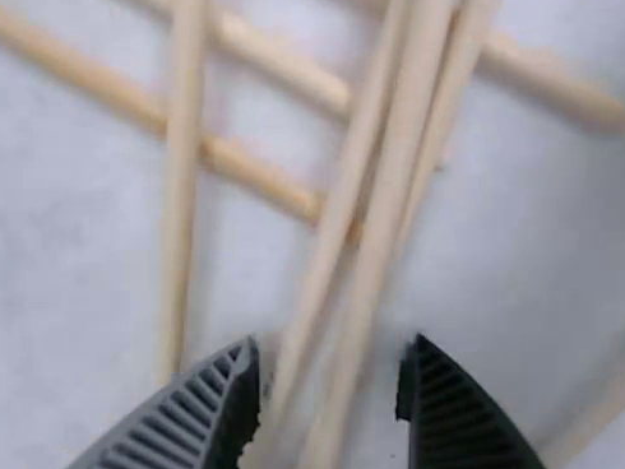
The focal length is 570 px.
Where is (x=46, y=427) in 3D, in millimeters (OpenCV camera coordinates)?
(-62, 45, 133)

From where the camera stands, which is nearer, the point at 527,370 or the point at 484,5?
the point at 484,5

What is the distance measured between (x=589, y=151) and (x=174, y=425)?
0.293 ft

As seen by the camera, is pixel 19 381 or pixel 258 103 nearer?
pixel 258 103

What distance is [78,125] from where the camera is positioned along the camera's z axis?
0.354 ft

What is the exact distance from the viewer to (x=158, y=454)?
9.1cm

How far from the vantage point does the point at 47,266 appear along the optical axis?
11.8cm

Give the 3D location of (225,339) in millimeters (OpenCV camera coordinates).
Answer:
(-19, 23, 124)

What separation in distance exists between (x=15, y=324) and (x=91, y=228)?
3.0 cm

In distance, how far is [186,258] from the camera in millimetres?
116

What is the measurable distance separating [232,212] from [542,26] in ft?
0.21

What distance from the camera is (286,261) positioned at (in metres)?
0.12

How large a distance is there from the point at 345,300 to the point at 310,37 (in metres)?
0.05

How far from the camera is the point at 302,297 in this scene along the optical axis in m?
0.12

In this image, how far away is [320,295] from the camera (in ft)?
0.38

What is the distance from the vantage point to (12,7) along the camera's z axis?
10.1cm

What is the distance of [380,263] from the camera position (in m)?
0.11

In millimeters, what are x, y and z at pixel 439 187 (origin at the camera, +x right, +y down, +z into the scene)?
(24, -9, 111)

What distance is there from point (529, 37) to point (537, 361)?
2.59 inches

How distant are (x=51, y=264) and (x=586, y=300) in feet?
0.36

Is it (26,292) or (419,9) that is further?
(26,292)
